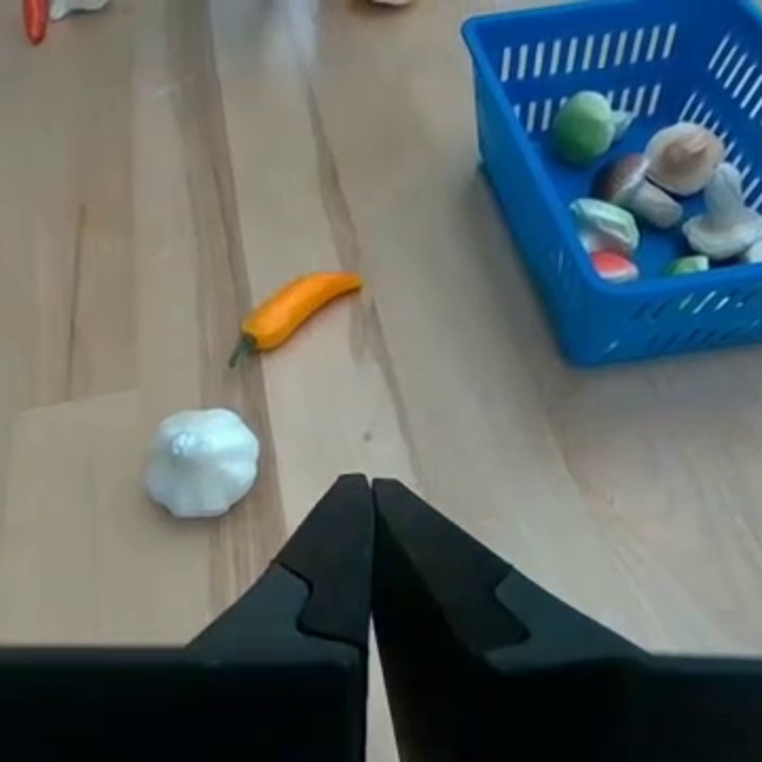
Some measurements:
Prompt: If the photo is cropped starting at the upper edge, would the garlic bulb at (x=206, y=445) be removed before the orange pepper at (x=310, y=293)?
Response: no

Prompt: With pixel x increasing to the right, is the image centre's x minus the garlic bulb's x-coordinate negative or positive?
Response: positive

